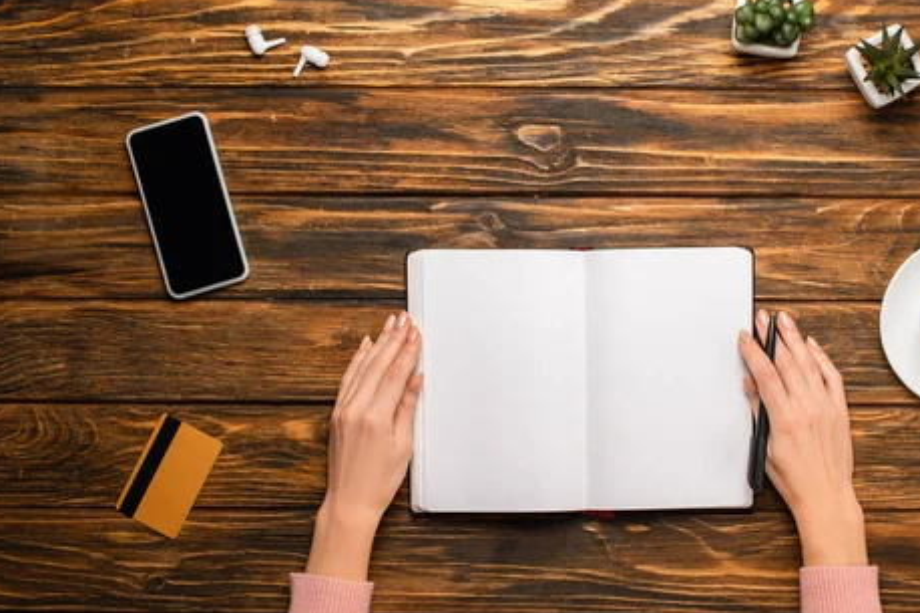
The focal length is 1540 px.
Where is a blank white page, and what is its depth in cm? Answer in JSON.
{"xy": [667, 378], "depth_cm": 122.3}
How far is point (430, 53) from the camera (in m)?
1.248
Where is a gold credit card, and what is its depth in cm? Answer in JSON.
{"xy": [169, 475], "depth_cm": 123.4}
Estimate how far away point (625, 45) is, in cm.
124.9
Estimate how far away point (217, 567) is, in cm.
123.1
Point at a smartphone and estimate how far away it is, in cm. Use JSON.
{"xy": [187, 206], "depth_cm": 123.5}
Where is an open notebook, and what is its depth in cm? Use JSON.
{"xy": [581, 380], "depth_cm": 122.0}
